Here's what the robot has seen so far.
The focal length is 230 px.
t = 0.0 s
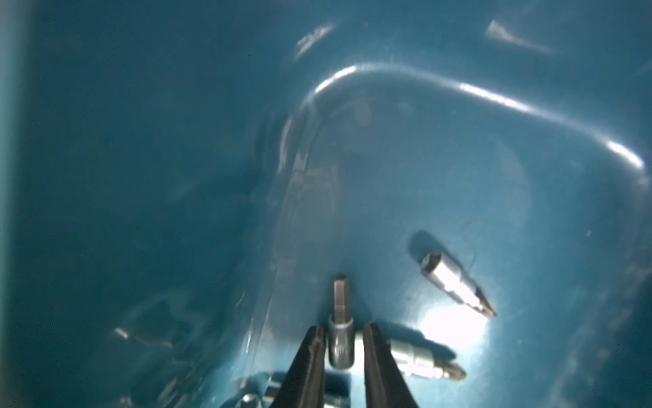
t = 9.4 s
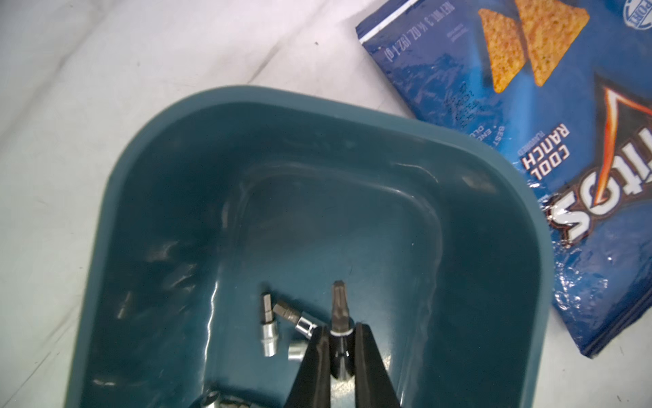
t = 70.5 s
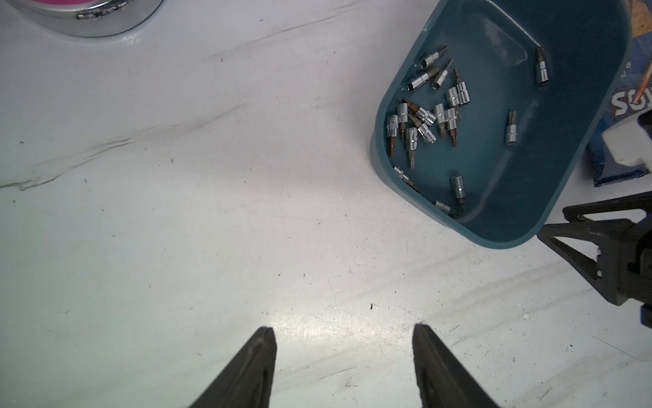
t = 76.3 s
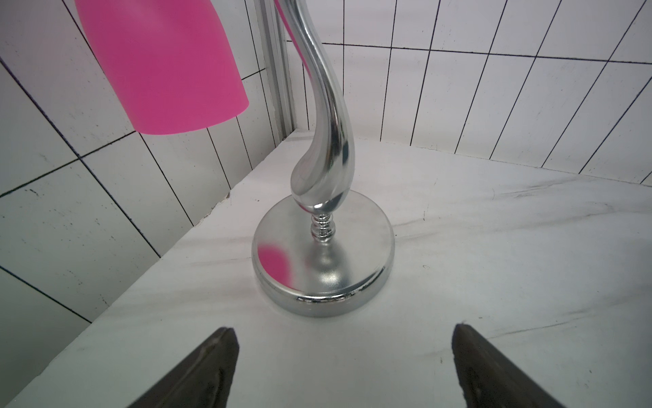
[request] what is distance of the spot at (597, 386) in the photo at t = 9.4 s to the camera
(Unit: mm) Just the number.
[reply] 155
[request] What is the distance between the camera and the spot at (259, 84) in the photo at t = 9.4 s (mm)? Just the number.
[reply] 132
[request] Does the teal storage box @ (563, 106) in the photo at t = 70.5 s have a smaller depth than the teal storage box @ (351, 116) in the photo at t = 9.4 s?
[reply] No
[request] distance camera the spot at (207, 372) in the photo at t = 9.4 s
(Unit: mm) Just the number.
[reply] 139
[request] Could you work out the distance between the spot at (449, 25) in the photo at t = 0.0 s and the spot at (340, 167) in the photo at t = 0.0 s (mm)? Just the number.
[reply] 51
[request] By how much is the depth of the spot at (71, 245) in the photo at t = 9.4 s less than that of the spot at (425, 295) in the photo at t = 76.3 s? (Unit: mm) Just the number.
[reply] 71
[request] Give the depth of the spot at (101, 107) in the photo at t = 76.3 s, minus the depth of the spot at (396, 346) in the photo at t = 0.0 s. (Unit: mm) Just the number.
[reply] 130
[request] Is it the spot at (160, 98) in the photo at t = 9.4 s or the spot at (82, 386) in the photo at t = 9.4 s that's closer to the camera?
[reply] spot at (82, 386) in the photo at t = 9.4 s
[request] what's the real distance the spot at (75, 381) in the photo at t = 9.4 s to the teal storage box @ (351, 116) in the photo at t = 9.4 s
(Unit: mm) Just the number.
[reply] 126
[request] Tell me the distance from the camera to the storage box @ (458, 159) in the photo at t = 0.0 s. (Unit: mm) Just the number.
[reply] 80
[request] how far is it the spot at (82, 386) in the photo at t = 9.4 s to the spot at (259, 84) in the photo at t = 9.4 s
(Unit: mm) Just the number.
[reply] 141
